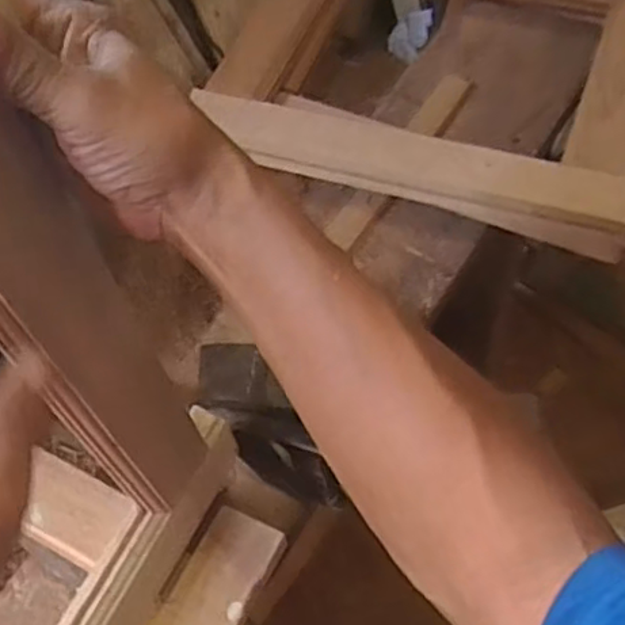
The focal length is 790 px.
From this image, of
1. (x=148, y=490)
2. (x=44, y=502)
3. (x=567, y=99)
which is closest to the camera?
(x=148, y=490)

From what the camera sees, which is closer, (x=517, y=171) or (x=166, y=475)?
(x=166, y=475)

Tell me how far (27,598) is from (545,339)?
1.149 m

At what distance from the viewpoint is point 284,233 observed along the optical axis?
1.119 ft

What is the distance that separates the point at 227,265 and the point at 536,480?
6.29 inches

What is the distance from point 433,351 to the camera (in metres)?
0.343

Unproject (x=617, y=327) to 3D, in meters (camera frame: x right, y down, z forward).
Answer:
(0.573, 0.033, 1.536)

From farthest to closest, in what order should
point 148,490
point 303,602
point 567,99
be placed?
point 303,602 → point 567,99 → point 148,490

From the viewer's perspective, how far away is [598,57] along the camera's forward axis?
898mm

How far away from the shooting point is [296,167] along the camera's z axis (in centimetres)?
86.9

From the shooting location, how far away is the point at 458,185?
0.827m

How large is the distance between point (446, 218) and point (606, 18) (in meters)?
0.277

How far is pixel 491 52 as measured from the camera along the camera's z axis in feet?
3.304

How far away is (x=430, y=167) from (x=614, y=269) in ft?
2.752

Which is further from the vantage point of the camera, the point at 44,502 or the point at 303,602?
the point at 303,602

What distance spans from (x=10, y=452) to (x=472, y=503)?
187 millimetres

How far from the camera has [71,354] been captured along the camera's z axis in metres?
0.428

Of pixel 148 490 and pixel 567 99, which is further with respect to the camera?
pixel 567 99

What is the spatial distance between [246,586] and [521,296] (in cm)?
116.8

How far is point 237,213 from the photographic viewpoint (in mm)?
343

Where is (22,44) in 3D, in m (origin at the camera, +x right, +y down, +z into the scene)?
(-0.114, -0.105, 0.315)

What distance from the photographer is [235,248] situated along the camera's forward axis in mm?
348

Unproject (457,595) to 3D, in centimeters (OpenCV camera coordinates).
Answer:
(6.2, 12.2, 33.3)
